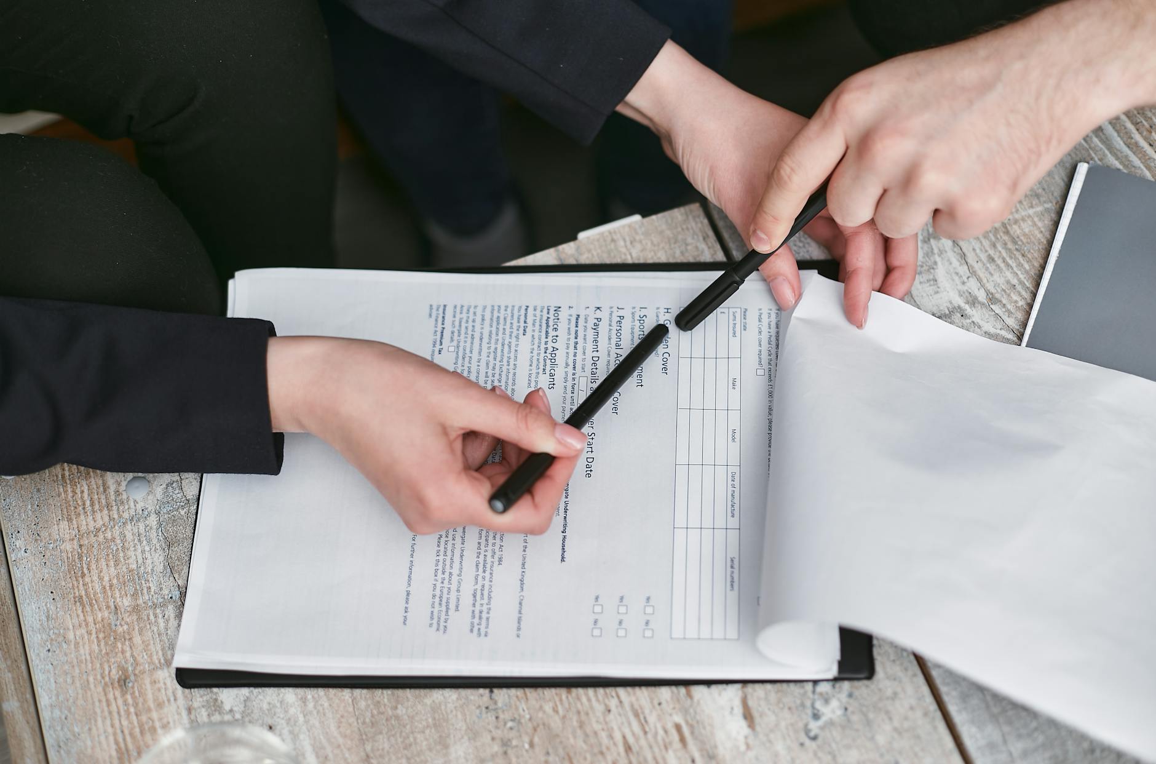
viewer distance to point (1121, 395) - 48.6 centimeters
viewer distance to the black pen at pixel (578, 421) - 50.1 centimeters
viewer distance to the white form document at pixel (498, 588) - 48.5 centimeters
